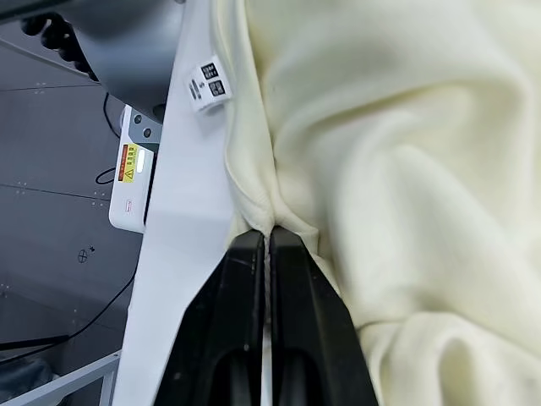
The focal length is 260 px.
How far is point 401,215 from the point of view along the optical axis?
76 millimetres

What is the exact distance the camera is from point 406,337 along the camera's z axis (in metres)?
0.069

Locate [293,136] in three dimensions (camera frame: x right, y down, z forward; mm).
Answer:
(9, -29, 91)

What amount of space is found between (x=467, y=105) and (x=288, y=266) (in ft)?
0.218

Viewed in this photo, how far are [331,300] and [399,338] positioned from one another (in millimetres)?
25

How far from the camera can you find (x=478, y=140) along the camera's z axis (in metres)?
0.071

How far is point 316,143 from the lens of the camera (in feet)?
0.290

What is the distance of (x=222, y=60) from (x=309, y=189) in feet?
0.184

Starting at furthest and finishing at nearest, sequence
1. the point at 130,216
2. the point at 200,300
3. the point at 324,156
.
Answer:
the point at 130,216
the point at 324,156
the point at 200,300

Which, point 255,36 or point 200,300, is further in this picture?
point 255,36

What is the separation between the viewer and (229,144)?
9.3cm

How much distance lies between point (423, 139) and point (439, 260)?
0.035 metres

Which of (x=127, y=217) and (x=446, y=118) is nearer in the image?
(x=446, y=118)

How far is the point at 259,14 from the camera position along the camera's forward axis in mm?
88

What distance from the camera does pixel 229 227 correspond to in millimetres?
85

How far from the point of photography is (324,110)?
83 mm

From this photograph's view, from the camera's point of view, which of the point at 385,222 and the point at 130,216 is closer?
the point at 385,222

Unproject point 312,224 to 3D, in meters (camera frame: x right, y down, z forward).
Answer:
(0.015, 0.002, 0.091)

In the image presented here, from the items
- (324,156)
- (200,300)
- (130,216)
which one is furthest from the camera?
(130,216)

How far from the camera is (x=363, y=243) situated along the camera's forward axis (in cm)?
7.7

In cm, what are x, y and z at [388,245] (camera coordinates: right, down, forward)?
(3.5, 0.8, 7.6)

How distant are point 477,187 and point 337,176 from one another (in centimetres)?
3.8
